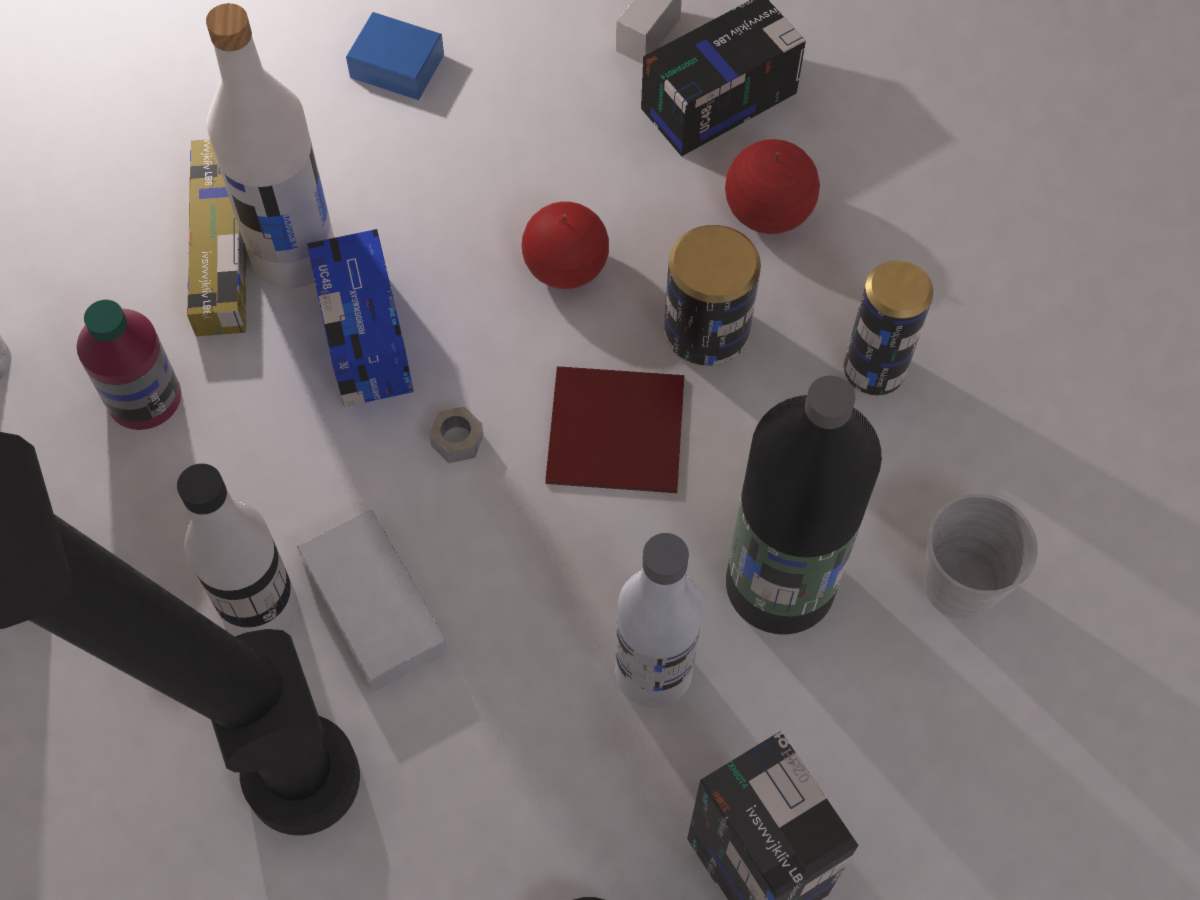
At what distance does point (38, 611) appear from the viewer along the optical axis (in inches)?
30.89

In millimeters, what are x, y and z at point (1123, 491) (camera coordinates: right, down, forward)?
(429, 34, 1366)

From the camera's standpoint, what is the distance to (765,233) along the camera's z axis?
145.8 centimetres

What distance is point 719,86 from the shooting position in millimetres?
1457

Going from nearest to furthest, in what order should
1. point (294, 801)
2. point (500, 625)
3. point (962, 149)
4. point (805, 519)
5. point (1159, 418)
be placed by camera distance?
point (805, 519) → point (294, 801) → point (500, 625) → point (1159, 418) → point (962, 149)

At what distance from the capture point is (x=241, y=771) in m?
1.079

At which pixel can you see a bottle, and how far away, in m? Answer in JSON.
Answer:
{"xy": [235, 556], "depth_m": 1.167}

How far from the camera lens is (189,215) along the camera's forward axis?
1440mm

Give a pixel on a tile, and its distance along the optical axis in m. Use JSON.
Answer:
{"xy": [615, 430], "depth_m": 1.383}

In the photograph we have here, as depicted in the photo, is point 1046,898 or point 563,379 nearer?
point 1046,898

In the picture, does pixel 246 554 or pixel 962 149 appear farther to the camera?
pixel 962 149

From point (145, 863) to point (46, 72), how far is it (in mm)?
755

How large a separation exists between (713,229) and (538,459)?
0.236 m

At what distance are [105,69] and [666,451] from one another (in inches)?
25.71

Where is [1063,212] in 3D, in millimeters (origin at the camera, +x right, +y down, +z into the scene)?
(414, -212, 1489)

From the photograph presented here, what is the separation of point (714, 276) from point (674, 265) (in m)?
0.033

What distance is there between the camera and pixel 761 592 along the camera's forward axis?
1248 mm

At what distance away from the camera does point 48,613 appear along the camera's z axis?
0.813m

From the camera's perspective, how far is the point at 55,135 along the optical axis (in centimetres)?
152.1
